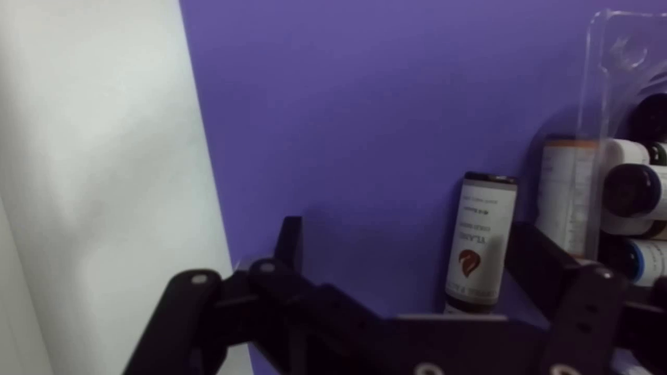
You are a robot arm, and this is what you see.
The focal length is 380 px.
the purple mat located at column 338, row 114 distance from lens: 7.1 inches
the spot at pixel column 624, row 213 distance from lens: 6.4 inches
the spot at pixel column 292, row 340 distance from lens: 3.8 inches
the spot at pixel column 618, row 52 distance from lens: 7.9 inches
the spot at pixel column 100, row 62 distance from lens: 6.3 inches
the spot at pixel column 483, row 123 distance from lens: 7.6 inches
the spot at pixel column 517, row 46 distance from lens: 7.6 inches
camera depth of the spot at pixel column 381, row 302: 7.6 inches
